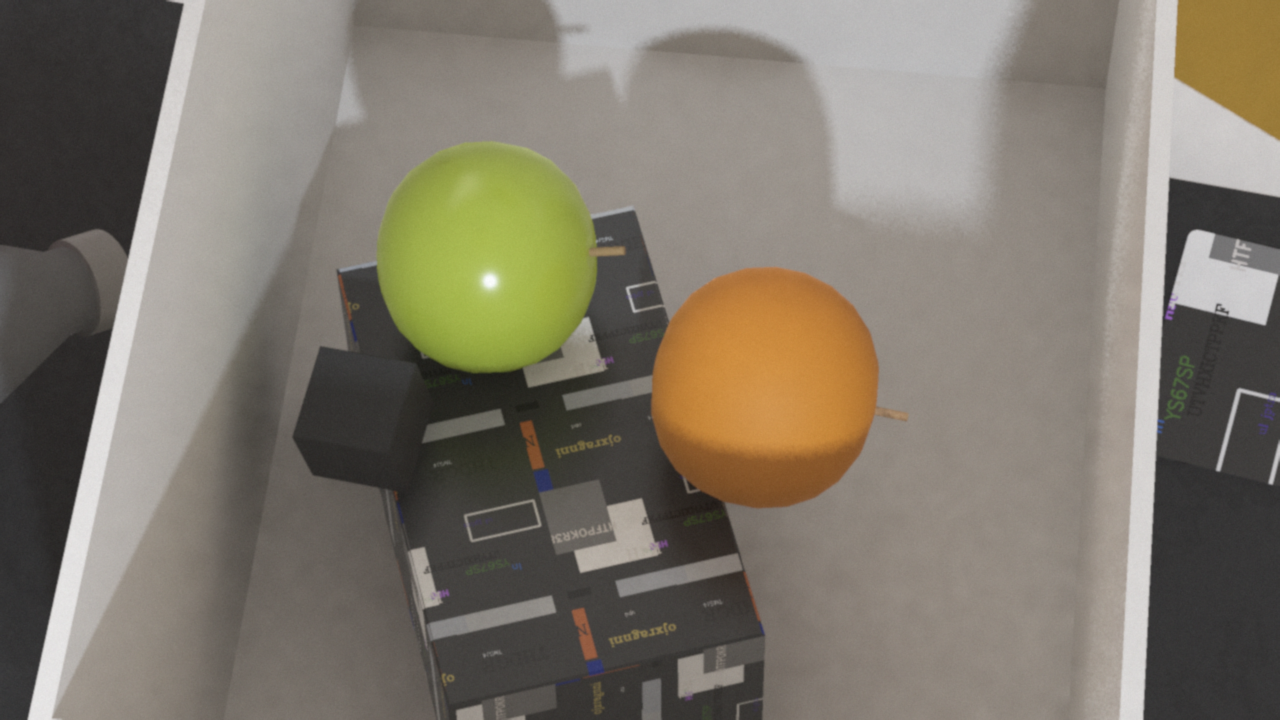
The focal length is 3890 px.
3D distance between the box @ <565, 525> and the cube @ <363, 419>: 7 cm.
viewer distance to the cube @ <363, 419>: 110 cm.
lens-to-box @ <565, 525> distance: 111 cm.
the spot at pixel <1233, 321> depth from viewpoint: 123 cm.
the spot at pixel <477, 415> range from camera: 113 cm.
dist the spot at pixel <477, 415> to the spot at pixel <1233, 321>: 26 cm.
